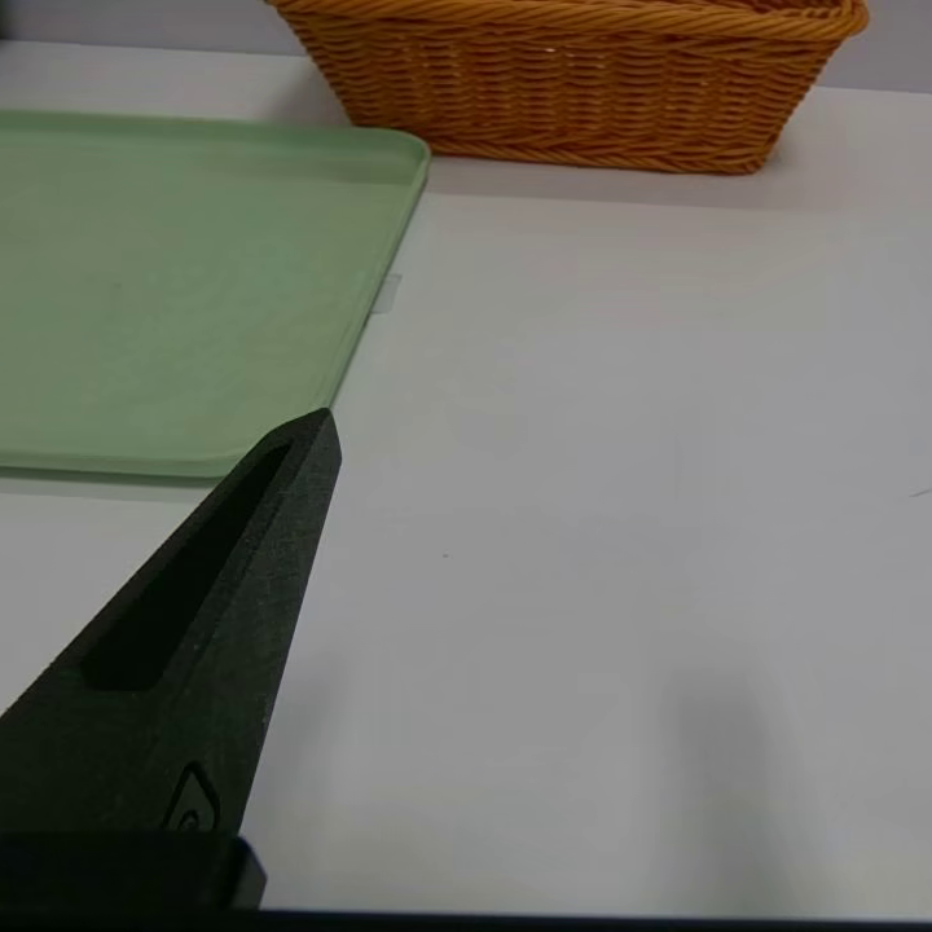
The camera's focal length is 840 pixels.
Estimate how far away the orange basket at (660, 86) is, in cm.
42.1
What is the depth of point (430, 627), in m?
0.224
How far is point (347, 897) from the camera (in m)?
0.172
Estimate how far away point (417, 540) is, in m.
0.247
